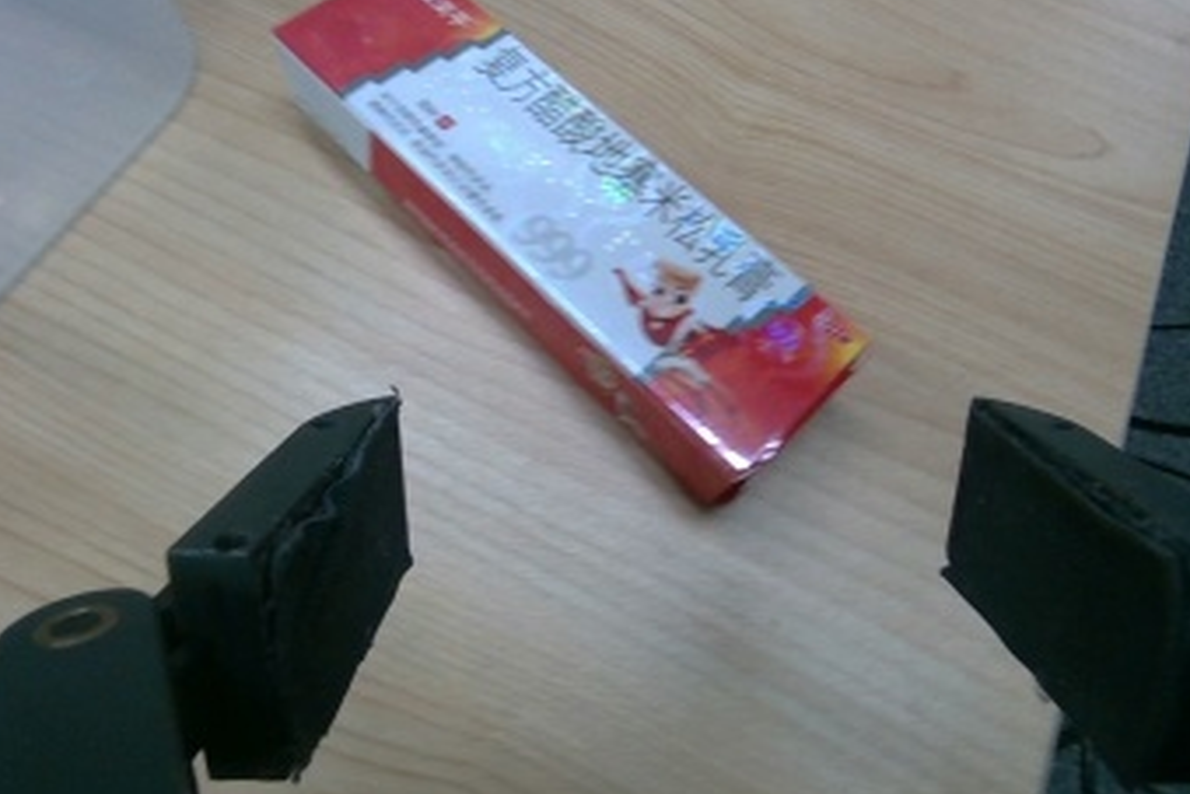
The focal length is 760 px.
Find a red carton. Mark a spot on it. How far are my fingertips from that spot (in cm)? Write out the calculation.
Where the fingertips would meet: at (674, 435), depth ≈ 11.2 cm
Red carton: at (575, 236), depth ≈ 15.2 cm
Ahead = object depth − fingertip depth = 15.2 − 11.2 = 4.0 cm
Right of the fingertips ≈ -1.7 cm
Down from the fingertips ≈ -3.7 cm
Total distance = √(ahead² + right² + down²) = √(4.0² + (-1.7)² + (-3.7)²) = 5.7 cm
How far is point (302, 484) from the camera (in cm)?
7.3
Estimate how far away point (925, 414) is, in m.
0.171
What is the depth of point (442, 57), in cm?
16.6
